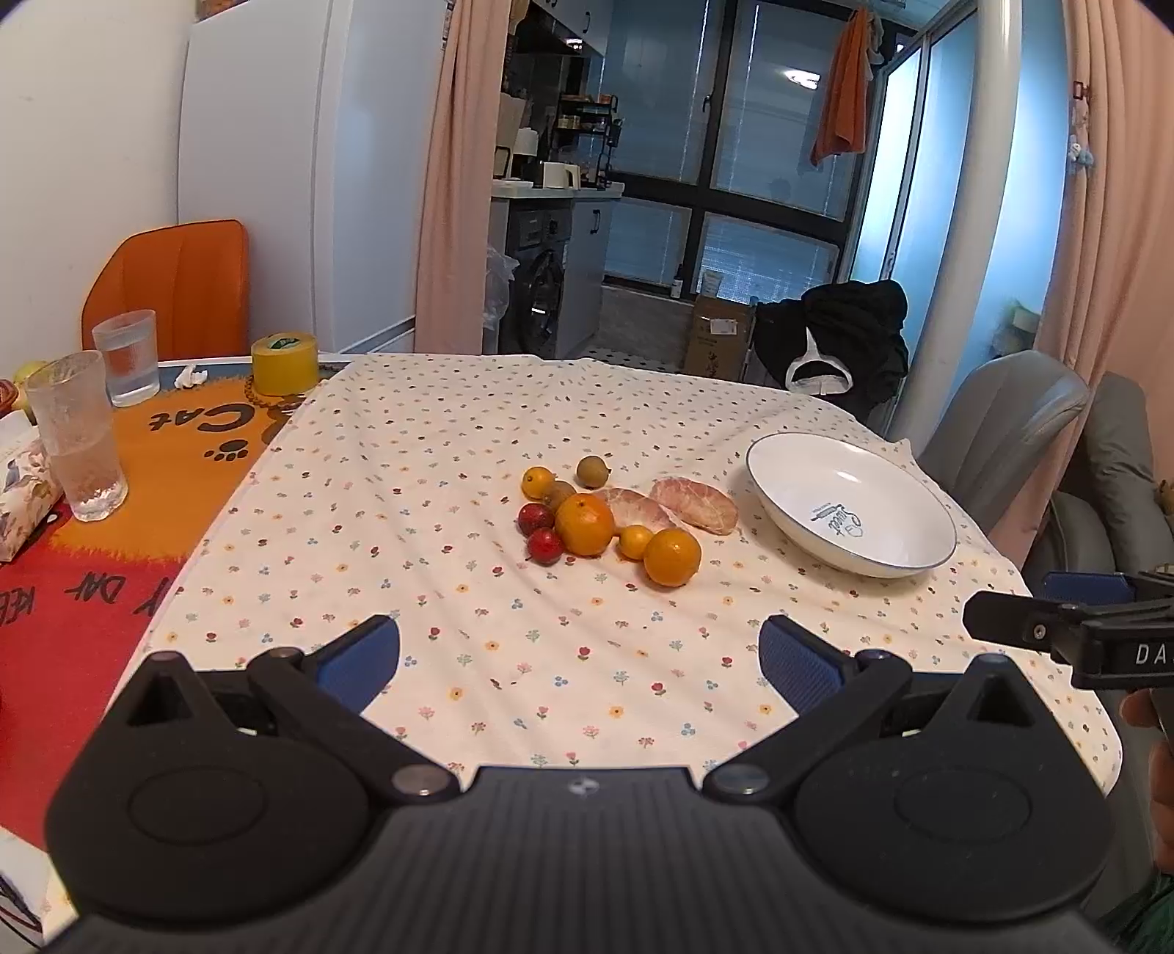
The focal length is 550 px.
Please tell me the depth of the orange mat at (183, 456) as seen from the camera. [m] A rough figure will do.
Roughly 0.42 m from the viewpoint.
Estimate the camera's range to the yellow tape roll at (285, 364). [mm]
521 mm from the camera.
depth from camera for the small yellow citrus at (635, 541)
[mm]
Maybe 376 mm.
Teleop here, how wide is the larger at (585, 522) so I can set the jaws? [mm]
39 mm
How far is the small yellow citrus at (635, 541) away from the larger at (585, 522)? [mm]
About 38 mm, straight-line.
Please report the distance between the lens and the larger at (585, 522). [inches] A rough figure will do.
Somewhere near 14 in.
